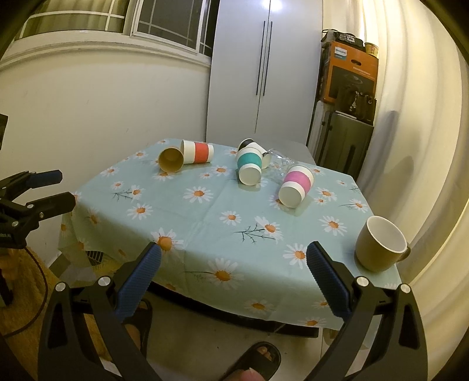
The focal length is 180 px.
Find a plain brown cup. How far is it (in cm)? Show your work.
Pixel: (170, 160)
Edges: (170, 147), (170, 173)
Size in pixels = 173 - 147 = 26 px
True size ~ 6.9 cm
Distance = focal length * true size / size in pixels = 180 * 6.9 / 26 = 47.8 cm
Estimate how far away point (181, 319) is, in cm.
48.6
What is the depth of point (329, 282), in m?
0.075
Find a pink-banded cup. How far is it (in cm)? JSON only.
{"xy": [296, 185], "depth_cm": 35.3}
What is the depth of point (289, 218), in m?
0.347
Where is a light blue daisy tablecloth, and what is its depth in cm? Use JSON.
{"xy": [211, 211], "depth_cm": 34.7}
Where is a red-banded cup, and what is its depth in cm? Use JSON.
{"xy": [198, 151], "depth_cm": 49.0}
